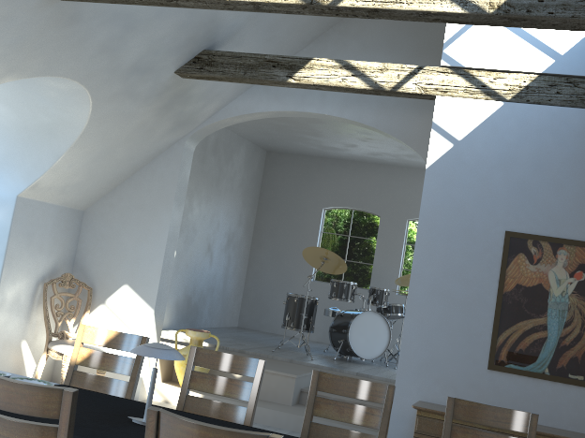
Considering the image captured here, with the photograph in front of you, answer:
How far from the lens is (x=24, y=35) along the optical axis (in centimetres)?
576

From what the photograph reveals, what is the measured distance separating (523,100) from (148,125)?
355 centimetres

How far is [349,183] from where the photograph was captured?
13402 millimetres

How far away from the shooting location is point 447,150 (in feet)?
21.4

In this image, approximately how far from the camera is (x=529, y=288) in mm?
6233

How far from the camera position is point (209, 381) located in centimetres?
482

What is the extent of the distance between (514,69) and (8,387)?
479 centimetres

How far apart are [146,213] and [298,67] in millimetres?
2599

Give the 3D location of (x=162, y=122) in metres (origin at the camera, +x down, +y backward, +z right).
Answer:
(-0.95, -8.07, -1.27)

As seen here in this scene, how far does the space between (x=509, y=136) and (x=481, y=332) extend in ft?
4.99

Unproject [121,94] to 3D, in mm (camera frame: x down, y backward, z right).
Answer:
(-1087, -7178, -1485)

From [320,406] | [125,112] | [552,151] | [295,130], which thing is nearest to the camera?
[320,406]

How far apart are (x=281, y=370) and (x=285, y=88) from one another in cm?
301

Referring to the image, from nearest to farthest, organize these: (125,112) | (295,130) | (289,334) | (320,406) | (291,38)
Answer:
(320,406) → (125,112) → (291,38) → (295,130) → (289,334)

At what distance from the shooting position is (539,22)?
4561 mm

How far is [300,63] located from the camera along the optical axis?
22.9 ft

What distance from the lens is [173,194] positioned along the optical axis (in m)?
8.60

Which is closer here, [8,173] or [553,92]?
[553,92]

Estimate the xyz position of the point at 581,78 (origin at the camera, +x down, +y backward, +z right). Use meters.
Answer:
(-1.08, -6.30, 2.22)

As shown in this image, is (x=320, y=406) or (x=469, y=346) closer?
(x=320, y=406)

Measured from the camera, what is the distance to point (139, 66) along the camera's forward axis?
6946mm

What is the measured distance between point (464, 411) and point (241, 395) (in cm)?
123

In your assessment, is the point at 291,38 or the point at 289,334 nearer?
the point at 291,38
